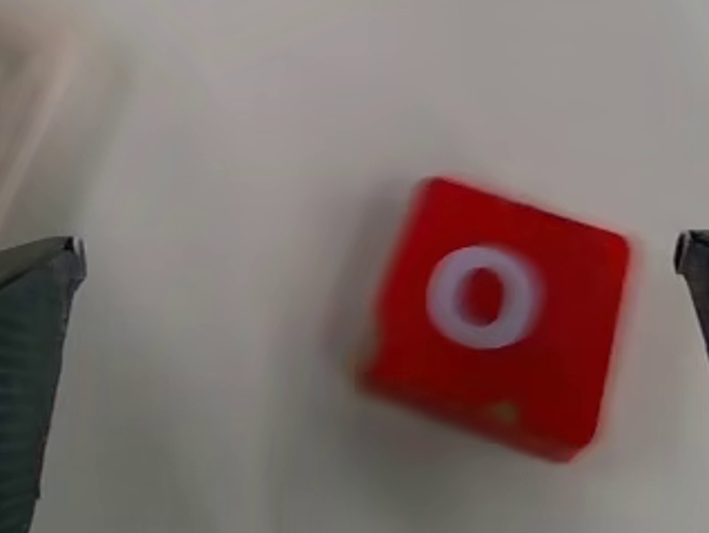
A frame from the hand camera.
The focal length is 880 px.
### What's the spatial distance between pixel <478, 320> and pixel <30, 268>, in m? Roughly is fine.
~0.06 m.

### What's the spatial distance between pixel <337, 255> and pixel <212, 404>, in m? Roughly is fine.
~0.03 m.

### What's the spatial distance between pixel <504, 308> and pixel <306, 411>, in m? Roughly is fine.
~0.03 m.

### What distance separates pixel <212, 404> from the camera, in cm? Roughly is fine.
~13 cm.

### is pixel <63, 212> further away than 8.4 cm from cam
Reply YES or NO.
YES.

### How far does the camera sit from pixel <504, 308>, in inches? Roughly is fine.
~5 in.

